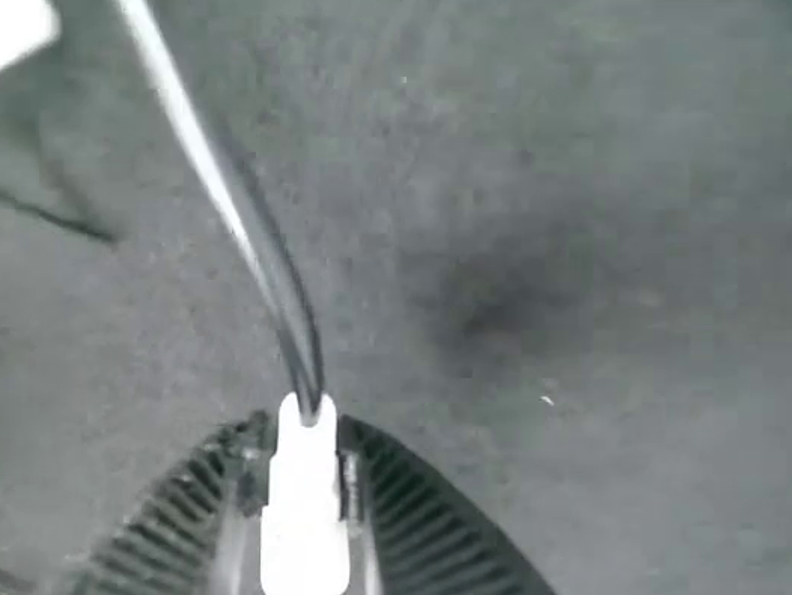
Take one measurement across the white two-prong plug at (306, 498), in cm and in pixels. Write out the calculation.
True span ≈ 1.2 cm
Edges: (268, 498), (339, 498)
Span in the image = 339 - 268 = 71 px
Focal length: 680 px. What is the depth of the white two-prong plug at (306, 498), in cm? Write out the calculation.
Depth = focal length × true span / span in the image = 680 × 1.2 / 71 = 11.5 cm
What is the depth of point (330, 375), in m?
0.170
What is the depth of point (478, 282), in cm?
14.9
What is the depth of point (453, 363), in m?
0.164
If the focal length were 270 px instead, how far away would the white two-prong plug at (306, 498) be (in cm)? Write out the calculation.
Depth = focal length × true span / span in the image = 270 × 1.2 / 71 = 4.6 cm
